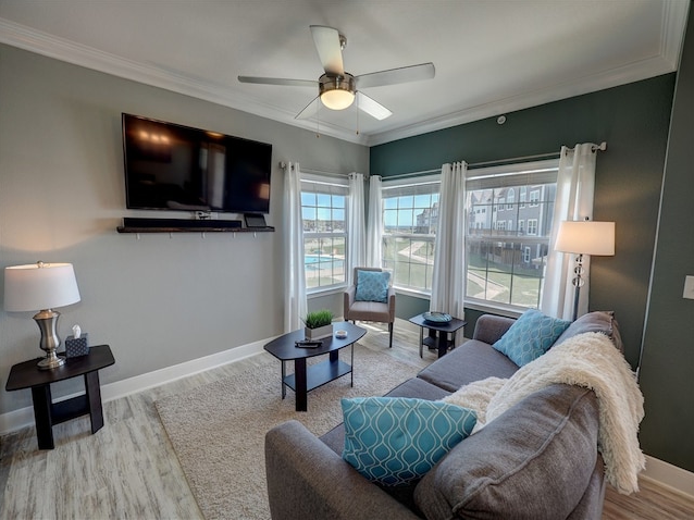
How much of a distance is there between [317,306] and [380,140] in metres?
2.49

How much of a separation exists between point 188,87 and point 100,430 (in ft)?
9.26

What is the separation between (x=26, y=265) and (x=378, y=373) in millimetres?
2838

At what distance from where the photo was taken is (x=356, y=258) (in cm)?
435

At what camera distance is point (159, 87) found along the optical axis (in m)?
2.59

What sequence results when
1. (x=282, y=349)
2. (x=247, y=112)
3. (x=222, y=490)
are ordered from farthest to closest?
(x=247, y=112)
(x=282, y=349)
(x=222, y=490)

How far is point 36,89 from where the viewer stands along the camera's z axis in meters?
2.10

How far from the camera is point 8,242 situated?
206 cm

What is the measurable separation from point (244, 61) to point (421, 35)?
1.34 m

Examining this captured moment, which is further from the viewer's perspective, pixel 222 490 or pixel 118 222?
pixel 118 222

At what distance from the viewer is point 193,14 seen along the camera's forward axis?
1.86 meters

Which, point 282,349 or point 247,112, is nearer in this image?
point 282,349

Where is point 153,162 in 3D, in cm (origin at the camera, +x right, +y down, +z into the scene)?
(-159, -80, 250)

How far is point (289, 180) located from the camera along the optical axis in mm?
3457

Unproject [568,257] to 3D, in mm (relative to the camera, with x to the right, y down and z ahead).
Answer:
(2007, -25, 2755)

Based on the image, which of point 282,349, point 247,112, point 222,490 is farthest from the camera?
point 247,112

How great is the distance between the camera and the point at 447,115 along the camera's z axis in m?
3.50

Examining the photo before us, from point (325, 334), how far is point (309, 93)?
2.32 m

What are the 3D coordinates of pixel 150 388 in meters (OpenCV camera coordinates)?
(-1.75, 1.15, 2.70)

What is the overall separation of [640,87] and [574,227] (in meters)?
1.24

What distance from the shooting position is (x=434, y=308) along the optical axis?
3.73 meters

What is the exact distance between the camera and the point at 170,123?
2.55 meters

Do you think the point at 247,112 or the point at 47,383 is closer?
the point at 47,383
